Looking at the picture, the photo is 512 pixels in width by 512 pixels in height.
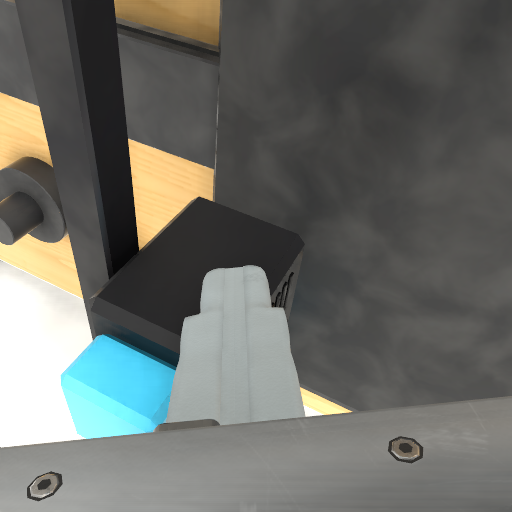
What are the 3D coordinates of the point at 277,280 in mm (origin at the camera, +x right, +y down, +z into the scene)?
(9, 10, 194)

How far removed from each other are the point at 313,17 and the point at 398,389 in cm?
26.5

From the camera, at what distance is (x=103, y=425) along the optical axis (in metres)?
0.168

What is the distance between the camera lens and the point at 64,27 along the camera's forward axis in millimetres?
130

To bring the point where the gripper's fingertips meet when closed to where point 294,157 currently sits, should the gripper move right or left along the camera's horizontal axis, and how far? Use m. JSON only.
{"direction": "right", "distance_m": 0.029}

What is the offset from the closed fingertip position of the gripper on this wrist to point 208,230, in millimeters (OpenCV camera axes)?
(-14, -23, 45)

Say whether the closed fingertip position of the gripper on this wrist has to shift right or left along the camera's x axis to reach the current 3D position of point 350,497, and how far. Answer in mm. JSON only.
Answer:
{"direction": "right", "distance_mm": 18}

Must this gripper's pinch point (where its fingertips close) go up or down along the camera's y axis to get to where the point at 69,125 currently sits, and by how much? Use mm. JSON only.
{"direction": "up", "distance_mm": 53}

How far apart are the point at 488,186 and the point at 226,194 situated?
0.159m

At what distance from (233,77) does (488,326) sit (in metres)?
0.210

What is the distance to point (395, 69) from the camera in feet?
0.752

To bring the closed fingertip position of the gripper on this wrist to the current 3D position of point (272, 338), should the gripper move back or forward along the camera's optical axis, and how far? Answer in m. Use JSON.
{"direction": "back", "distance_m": 0.045}

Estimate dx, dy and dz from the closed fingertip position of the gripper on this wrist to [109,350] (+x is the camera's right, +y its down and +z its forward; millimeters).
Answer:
(-45, 21, 8)

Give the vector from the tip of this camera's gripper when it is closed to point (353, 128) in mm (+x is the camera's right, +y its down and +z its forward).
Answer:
(58, -80, 93)

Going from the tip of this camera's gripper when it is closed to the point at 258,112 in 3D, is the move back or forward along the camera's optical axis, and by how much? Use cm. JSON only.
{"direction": "forward", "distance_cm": 11.3}

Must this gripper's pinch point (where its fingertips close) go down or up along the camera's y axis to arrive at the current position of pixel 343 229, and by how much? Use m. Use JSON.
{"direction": "up", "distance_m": 0.029}

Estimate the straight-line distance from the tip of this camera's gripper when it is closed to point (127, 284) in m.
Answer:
0.045

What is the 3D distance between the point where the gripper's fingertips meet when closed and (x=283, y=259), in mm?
42

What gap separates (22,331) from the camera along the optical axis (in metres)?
0.700

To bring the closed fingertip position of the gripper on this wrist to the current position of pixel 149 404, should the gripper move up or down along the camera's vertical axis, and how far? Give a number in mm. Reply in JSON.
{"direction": "down", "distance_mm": 36}
